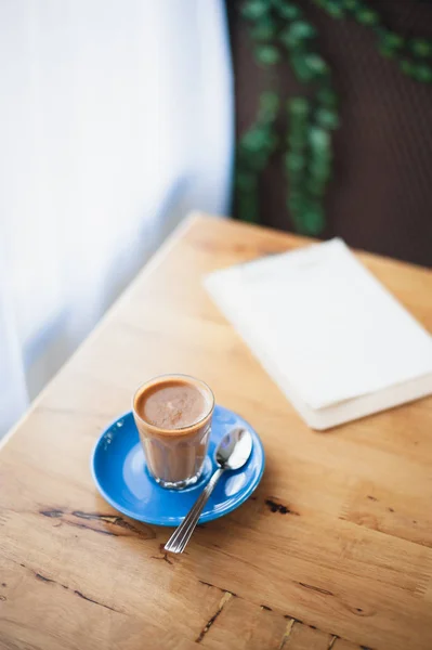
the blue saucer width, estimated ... 139 mm
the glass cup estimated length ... 93 mm
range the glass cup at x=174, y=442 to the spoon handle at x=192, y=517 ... 61 mm
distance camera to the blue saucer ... 875 mm
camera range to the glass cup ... 853 mm
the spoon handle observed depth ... 845 mm
